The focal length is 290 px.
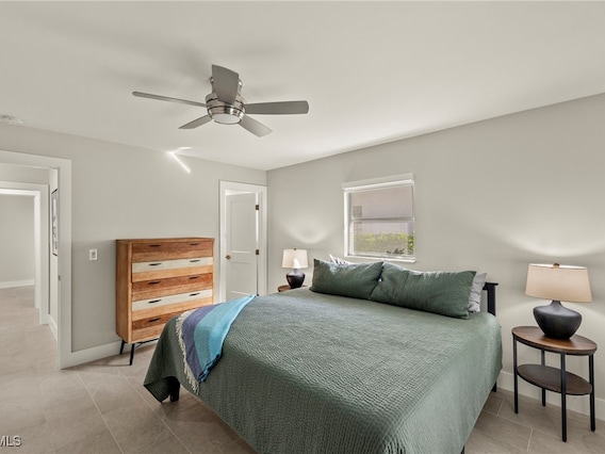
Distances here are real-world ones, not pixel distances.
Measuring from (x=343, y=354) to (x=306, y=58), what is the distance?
5.78ft

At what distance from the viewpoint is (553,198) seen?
2.55 meters

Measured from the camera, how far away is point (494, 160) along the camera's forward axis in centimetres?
283

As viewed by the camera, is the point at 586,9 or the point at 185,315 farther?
the point at 185,315

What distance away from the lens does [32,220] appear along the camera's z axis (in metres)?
7.08

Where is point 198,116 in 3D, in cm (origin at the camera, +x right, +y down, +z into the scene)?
(-96, -101, 265)

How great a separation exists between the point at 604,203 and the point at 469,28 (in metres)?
1.84

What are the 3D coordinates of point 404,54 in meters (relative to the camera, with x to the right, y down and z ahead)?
(0.61, -1.03, 1.80)

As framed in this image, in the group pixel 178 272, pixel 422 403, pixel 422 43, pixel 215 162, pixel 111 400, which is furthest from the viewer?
pixel 215 162

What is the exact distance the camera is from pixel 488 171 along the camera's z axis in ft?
9.41

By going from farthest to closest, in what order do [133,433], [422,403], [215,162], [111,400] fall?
[215,162], [111,400], [133,433], [422,403]

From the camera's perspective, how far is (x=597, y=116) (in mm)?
2387

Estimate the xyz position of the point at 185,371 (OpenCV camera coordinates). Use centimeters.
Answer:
(-83, 103, 205)

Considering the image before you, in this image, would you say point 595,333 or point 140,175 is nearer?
point 595,333

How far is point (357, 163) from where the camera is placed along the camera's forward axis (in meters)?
3.87

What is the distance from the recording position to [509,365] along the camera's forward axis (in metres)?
2.76

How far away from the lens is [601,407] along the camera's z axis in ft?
7.72

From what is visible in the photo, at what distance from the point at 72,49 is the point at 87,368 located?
9.83 ft

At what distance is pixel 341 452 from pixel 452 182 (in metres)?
2.71

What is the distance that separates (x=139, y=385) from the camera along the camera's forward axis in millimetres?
2671

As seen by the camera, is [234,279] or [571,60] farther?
[234,279]

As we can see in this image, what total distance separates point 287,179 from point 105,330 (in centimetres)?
317

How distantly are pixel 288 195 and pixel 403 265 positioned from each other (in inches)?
82.6
